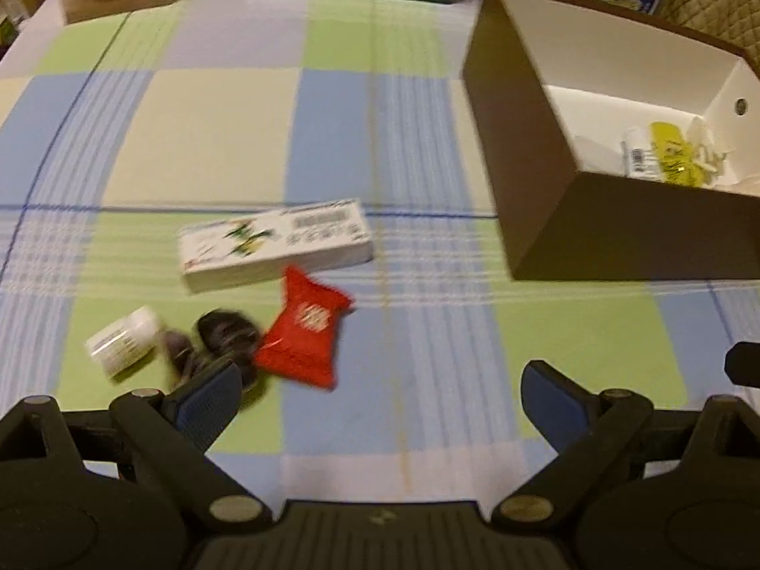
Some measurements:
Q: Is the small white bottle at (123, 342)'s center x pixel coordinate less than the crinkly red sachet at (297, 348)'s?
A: Yes.
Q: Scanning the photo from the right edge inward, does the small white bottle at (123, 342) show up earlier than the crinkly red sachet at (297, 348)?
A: No.
